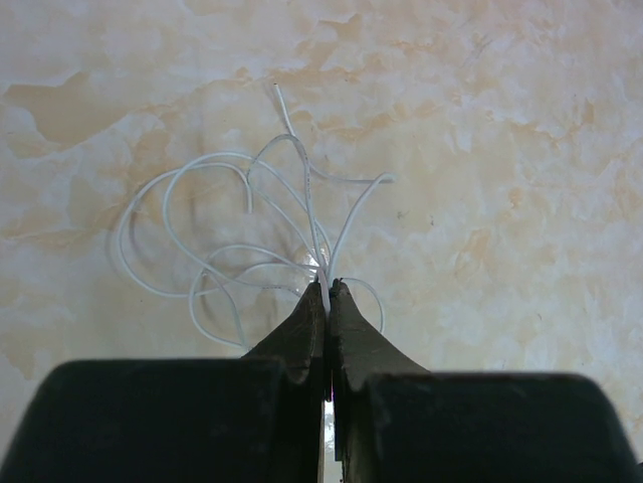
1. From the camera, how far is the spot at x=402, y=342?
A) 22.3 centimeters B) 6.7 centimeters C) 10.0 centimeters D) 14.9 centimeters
A
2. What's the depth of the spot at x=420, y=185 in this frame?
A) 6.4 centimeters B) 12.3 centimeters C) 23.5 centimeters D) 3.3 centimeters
C
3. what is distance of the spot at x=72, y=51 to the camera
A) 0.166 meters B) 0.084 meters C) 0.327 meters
A
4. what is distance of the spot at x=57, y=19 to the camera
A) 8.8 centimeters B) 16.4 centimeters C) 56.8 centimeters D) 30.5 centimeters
B
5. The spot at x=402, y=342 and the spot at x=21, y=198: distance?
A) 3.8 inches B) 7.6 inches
B
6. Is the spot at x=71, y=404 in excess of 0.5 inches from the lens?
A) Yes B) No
A
